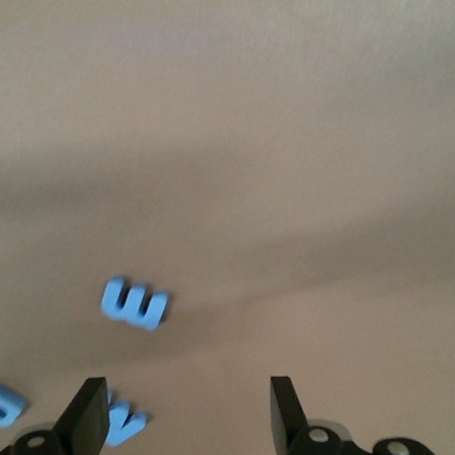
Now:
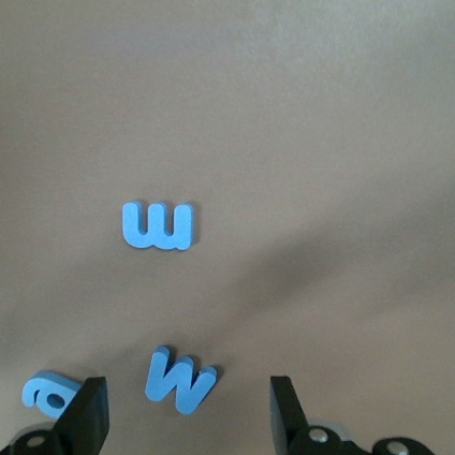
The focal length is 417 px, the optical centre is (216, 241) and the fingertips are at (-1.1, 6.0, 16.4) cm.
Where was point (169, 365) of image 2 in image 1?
[110, 405]
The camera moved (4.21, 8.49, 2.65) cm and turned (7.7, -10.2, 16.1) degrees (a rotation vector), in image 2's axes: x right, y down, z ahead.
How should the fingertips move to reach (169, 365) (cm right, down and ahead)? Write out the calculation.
In image 1: (110, 405)
Lens distortion: small
Without the rotation = (110, 405) rotated by (-7.7, 10.2, -16.1) degrees = (241, 483)
Shift in y = 483 − 365 = 118 px
Pixels from centre = 483 − 241 = 242 px
Depth = (focal length × move down − pixels from centre × move ahead) ÷ shift = (417 × 8.49 − 242 × 2.65) ÷ 118 = (3540.33 − 641.3) ÷ 118 = 2899.03 ÷ 118 = 24.6 cm
Right of the camera = (x − centre x) × depth ÷ focal length = (169 − 216) × 24.6 ÷ 417 = -2.8 cm
Down from the camera = (y − centre y) × depth ÷ focal length = (365 − 241) × 24.6 ÷ 417 = 7.3 cm
Offset = (right, down, depth) − fingertips = (-2.8, 7.3, 24.6) − (-1.1, 6.0, 16.4) = (-1.7, 1.3, 8.2) cm
Is that point where the fingertips would close? no
